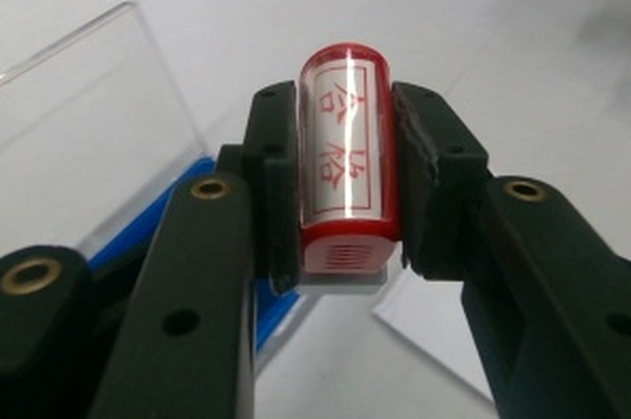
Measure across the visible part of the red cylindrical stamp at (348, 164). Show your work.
Actual span ~ 5.4 cm
Endpoints: (345, 45), (351, 271)
Span in the image = sqrt((351 - 345)**2 + (271 - 45)**2) = 226 px
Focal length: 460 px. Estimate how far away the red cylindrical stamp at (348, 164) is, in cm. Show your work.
Depth = focal length * actual span / span in the image = 460 * 5.4 / 226 = 11.0 cm
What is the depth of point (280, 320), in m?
0.194
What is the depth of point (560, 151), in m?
0.284
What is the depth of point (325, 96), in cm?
10.6
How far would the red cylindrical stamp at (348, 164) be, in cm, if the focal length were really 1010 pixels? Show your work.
Depth = focal length * actual span / span in the image = 1010 * 5.4 / 226 = 24.1 cm
